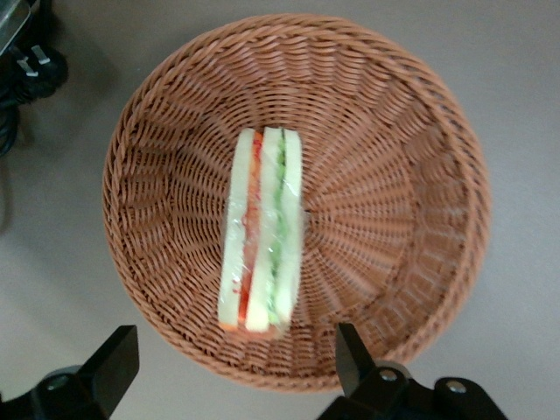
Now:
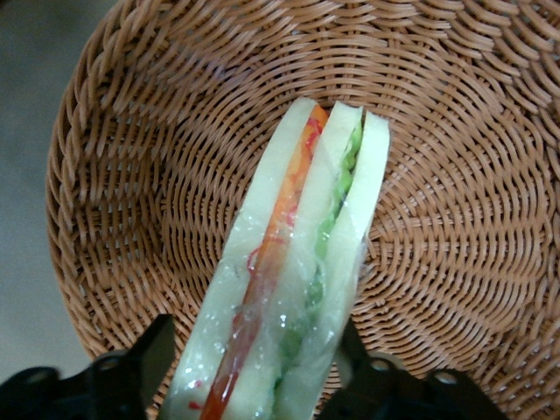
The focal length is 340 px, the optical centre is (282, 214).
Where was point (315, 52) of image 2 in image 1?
[257, 99]
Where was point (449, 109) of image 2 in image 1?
[342, 126]
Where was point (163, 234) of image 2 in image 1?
[173, 222]
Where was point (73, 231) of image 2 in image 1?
[119, 221]
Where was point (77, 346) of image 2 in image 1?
[119, 308]
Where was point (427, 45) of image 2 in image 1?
[323, 90]
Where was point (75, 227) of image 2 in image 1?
[120, 219]
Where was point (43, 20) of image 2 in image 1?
[87, 92]
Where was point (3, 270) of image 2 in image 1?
[66, 259]
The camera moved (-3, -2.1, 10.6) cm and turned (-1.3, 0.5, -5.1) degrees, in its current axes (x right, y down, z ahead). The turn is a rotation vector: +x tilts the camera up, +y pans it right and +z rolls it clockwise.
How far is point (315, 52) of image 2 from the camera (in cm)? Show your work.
Match in image 1: (257, 99)
Lens distortion: small
Without the rotation = (257, 99) rotated by (1.3, -0.5, 5.1) degrees = (265, 88)
Shift in x = 265 - 315 = -50 px
Pixels from centre = 265 - 282 = -17 px
Depth = (focal length × move right - pixels from centre × move ahead) / shift = (340 × (-3) - (-17) × 10.6) / (-50) = (-1020 - (-180.2)) / (-50) = -839.8 / (-50) = 16.8 cm
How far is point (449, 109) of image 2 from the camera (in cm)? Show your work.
Match in image 1: (342, 126)
Lens distortion: small
Without the rotation = (342, 126) rotated by (1.3, -0.5, 5.1) degrees = (347, 123)
Shift in x = 347 - 449 = -102 px
Pixels from centre = 347 - 282 = 65 px
Depth = (focal length × move right - pixels from centre × move ahead) / shift = (340 × (-3) - 65 × 10.6) / (-102) = (-1020 - 689) / (-102) = -1709 / (-102) = 16.8 cm
